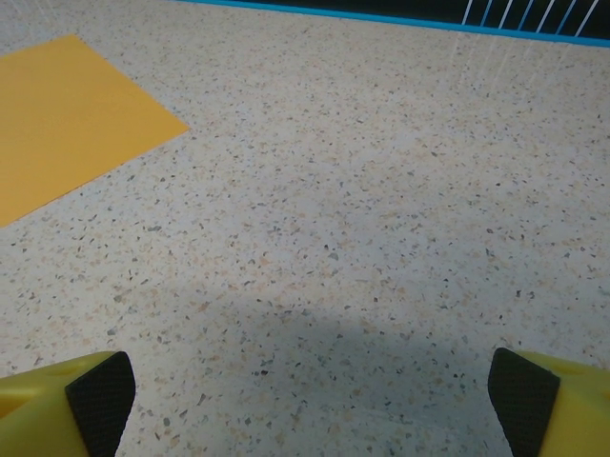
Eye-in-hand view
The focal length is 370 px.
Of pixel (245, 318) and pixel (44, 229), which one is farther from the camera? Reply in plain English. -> As for pixel (44, 229) and pixel (245, 318), the farther away is pixel (44, 229).
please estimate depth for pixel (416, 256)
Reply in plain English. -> Seen from the camera, pixel (416, 256) lies at a depth of 7.9 in.
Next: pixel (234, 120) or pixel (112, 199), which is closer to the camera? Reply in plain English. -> Pixel (234, 120) and pixel (112, 199) differ in depth, and the closer of them is pixel (112, 199).
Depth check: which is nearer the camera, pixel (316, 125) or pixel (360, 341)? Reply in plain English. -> Checking pixel (316, 125) against pixel (360, 341), the one with less depth is pixel (360, 341).
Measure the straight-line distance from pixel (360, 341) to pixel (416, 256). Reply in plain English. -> The real-world distance between pixel (360, 341) and pixel (416, 256) is approximately 2.3 in.
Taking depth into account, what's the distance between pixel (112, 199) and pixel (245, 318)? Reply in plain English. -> A string stretched from pixel (112, 199) to pixel (245, 318) would measure 4.5 in.
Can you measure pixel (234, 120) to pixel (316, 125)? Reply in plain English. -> In the real scene, pixel (234, 120) and pixel (316, 125) are separated by 2.3 in, point to point.
